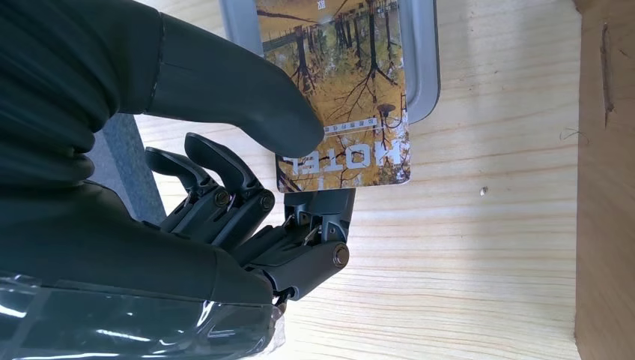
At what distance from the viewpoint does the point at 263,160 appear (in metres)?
0.17

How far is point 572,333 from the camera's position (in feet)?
0.44

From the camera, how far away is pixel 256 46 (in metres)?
0.15

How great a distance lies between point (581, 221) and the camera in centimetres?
12.2

